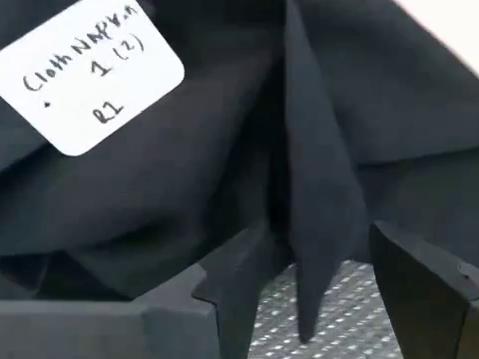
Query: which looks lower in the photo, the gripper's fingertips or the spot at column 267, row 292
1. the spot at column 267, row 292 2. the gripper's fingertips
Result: 1
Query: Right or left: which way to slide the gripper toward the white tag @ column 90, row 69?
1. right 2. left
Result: 2
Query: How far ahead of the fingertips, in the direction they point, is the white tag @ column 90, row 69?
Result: 1.5 cm.
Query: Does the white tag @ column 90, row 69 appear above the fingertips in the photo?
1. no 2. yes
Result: 2
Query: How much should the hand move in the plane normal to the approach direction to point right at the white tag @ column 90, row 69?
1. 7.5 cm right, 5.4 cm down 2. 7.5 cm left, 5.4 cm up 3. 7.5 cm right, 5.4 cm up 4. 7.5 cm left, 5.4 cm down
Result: 2
